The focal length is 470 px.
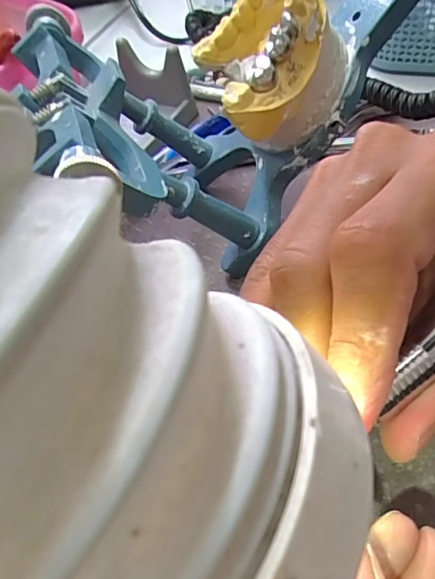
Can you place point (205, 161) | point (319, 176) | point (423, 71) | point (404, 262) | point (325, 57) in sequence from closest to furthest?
point (404, 262) < point (319, 176) < point (325, 57) < point (205, 161) < point (423, 71)

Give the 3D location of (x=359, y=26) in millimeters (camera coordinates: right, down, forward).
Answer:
(60, -106, 202)

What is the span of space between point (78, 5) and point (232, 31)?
0.369m

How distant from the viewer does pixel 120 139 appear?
0.189m

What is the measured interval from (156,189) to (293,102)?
0.207ft

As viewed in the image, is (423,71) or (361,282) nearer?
(361,282)

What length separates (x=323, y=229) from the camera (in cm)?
11.7

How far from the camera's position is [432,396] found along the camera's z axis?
0.109 meters

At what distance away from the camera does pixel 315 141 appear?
8.11 inches

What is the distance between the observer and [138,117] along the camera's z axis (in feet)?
0.798

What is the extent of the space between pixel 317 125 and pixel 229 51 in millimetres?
53

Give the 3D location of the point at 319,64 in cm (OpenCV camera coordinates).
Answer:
(4.0, -8.5, 18.9)

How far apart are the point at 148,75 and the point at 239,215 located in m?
0.175

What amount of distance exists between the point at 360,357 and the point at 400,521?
42 mm

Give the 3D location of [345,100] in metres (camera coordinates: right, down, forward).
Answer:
(0.054, -0.077, 0.199)

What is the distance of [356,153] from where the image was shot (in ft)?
0.437

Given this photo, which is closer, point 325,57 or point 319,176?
point 319,176

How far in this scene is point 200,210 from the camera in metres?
0.199

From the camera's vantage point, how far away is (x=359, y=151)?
0.133 metres

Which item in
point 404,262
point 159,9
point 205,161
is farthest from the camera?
point 159,9

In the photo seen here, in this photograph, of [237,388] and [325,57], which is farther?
[325,57]

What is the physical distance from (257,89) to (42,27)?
105mm

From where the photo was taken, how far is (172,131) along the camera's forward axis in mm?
250
